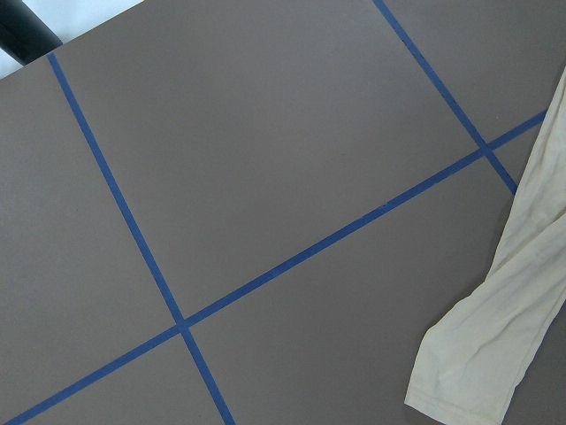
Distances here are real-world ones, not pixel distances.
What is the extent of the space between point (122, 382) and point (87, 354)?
5.1 cm

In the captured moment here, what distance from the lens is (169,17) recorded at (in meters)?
0.538

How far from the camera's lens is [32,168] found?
509mm

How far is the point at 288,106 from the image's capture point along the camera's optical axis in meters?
0.502

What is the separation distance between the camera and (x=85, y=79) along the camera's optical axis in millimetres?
528

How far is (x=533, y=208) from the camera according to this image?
452 mm

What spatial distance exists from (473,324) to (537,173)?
7.24 inches

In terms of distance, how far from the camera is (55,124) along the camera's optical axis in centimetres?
51.9

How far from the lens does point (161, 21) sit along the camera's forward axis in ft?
1.763

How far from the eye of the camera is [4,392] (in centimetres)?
45.8

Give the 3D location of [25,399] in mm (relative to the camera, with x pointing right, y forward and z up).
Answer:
(-288, 455, -206)

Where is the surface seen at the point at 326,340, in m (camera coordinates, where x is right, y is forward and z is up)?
(0.047, 0.445, -0.136)

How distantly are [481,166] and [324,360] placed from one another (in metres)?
0.281

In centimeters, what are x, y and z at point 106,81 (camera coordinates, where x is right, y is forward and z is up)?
(-22.6, 52.6, 17.0)

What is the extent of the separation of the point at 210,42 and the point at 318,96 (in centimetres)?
15.8

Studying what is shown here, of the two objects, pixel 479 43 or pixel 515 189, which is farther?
pixel 479 43

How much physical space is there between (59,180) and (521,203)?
0.540 metres

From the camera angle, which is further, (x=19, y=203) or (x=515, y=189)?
(x=19, y=203)

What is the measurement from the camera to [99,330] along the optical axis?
0.464 meters

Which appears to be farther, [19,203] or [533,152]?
[19,203]

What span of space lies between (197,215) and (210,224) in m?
0.019
